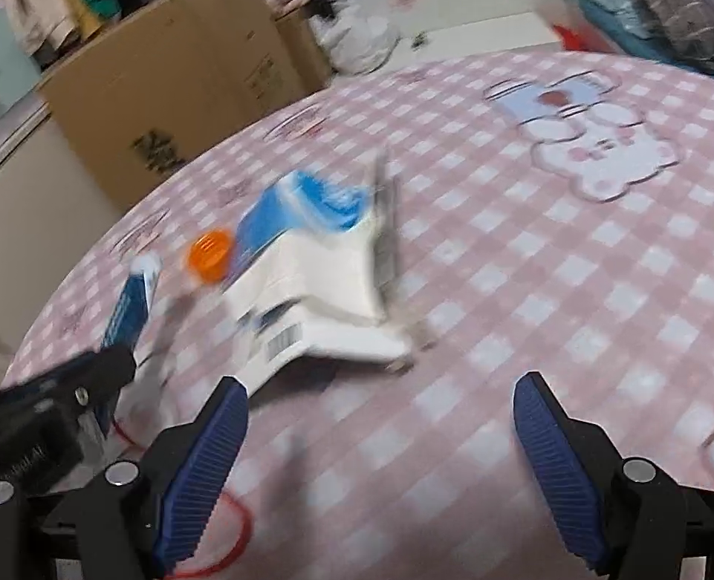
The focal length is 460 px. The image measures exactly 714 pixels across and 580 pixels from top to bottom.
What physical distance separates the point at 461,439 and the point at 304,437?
0.06 meters

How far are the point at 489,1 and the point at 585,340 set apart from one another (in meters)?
1.39

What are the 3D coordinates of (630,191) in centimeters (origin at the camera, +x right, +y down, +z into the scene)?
(12.0, -4.2, 17.3)

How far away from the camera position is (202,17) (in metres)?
0.66

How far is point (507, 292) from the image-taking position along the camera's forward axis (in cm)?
16.5

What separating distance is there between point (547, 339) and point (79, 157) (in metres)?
1.05

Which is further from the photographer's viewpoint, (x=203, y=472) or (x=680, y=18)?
(x=680, y=18)

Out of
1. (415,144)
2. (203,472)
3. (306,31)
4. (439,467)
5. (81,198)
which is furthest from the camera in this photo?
(306,31)

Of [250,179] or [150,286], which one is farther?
[250,179]

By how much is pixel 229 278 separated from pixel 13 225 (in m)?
0.83

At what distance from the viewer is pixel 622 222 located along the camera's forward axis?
165mm

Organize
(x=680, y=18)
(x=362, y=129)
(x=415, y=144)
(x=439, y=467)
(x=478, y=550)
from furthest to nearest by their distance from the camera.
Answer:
(x=680, y=18) → (x=362, y=129) → (x=415, y=144) → (x=439, y=467) → (x=478, y=550)

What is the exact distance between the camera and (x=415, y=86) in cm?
30.3

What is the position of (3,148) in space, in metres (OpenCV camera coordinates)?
(-0.739, -0.276, 0.705)

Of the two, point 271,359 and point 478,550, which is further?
point 271,359

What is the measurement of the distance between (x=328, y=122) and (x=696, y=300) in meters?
0.26

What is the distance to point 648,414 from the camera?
11.5cm

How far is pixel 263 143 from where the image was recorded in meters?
0.32

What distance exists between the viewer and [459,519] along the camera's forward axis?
0.390 ft

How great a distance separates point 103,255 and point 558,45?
3.619ft

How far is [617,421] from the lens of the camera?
0.12m

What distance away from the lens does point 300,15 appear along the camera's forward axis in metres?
1.02

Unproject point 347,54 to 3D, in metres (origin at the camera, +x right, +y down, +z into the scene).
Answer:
(-0.032, -0.634, 1.125)
